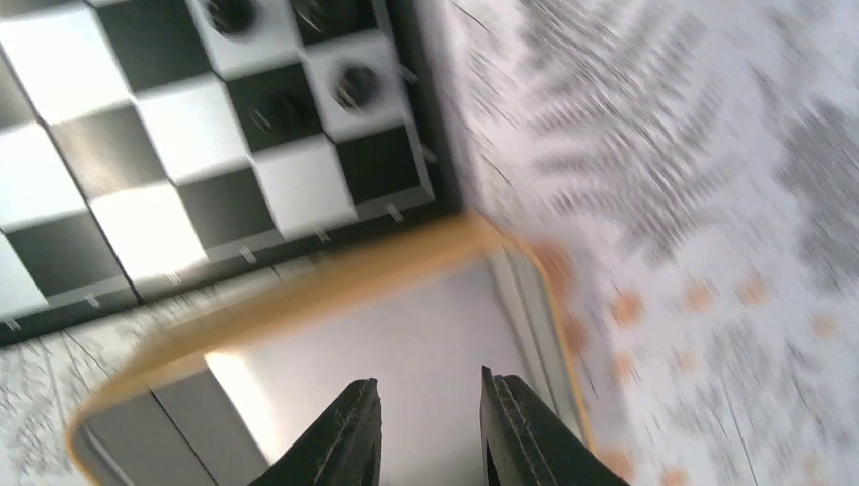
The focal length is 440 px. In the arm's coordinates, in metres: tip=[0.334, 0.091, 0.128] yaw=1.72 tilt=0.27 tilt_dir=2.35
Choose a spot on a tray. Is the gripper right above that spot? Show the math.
Tray: at (304, 289)
Where the gripper would land: (389, 252)
Gap right in the picture ~ -0.037 m
Gap up in the picture ~ -0.006 m
Picture right, in the arm's axes = (cos(yaw), sin(yaw)) = (cos(1.72), sin(1.72)) = (-0.149, 0.989)
Picture up, in the arm's axes = (-sin(yaw), cos(yaw)) = (-0.989, -0.149)
Move = gap right * picture right + gap up * picture up = -0.037 * (-0.149, 0.989) + (-0.006) * (-0.989, -0.149) = (0.011, -0.036) m
Target = tip + move = (0.334, 0.091) + (0.011, -0.036) = (0.345, 0.055) m
Length of the move = sqrt(0.011**2 + (-0.036)**2) = 0.038 m
Lined up (within 0.02 m)? 0.038 >= 0.02, so no
